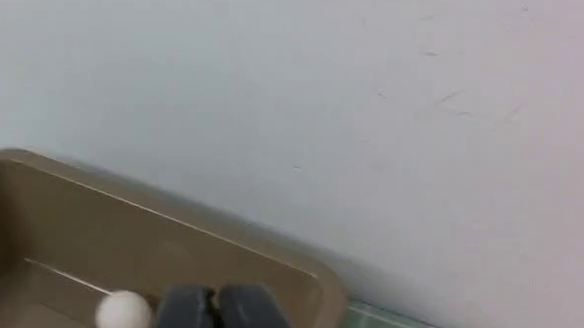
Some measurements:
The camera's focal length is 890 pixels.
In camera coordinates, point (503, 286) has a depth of twenty-five inches.
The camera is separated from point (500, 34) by twenty inches.
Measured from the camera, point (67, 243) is twenty-eight inches away.
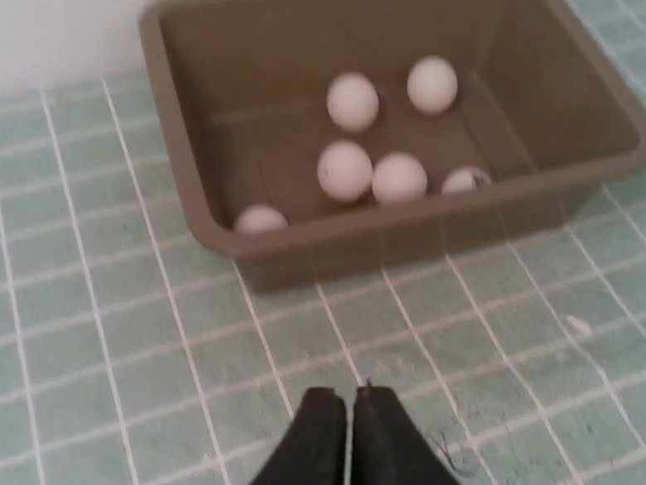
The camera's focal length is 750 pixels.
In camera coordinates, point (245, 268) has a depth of eighteen inches.
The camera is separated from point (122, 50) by twenty-four inches.
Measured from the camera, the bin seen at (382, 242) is eighteen inches away.
